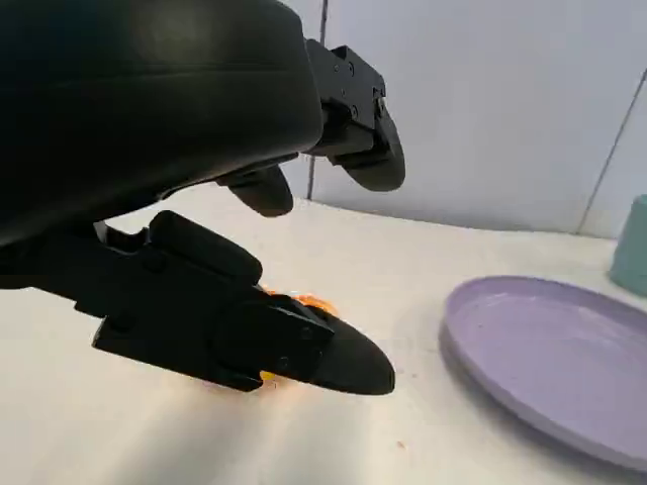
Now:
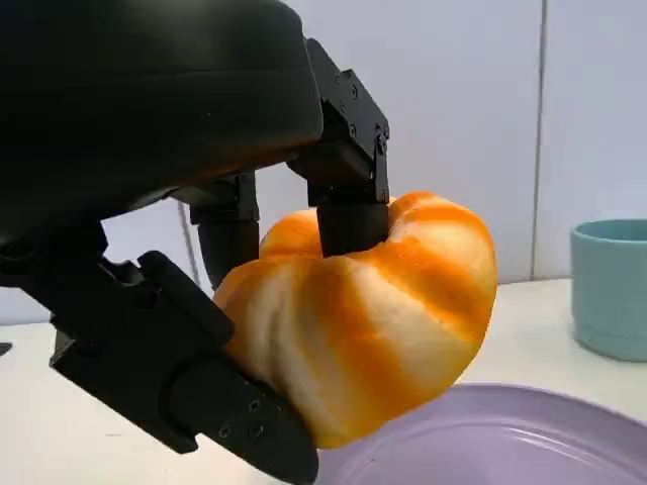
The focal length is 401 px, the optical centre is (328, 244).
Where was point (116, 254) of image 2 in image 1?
hidden
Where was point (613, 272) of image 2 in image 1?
out of view
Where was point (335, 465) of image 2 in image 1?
[459, 309]
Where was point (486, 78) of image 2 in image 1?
[603, 63]
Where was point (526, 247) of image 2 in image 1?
[583, 208]
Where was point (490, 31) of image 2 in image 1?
[622, 23]
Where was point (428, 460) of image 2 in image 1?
[514, 320]
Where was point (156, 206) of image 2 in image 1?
hidden
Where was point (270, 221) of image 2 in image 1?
hidden
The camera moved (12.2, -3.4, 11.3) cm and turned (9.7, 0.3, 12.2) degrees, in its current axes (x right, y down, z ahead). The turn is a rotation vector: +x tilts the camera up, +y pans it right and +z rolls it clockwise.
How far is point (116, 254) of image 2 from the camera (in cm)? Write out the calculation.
In image 1: hidden, so can't triangulate
Estimated depth: about 46.4 cm
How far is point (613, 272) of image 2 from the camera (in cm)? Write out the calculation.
In image 1: out of view, so can't triangulate
Estimated depth: about 28.4 cm
